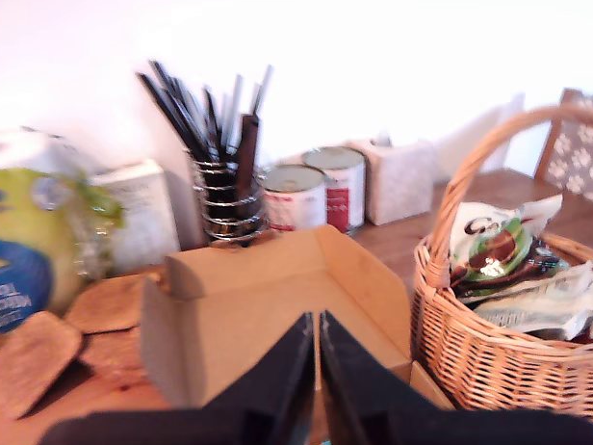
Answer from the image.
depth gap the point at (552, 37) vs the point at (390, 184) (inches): 5.3
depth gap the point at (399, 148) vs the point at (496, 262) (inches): 12.1
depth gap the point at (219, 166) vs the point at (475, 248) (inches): 6.7
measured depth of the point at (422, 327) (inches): 15.2
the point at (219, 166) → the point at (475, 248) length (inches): 13.6
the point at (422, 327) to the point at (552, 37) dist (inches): 29.6
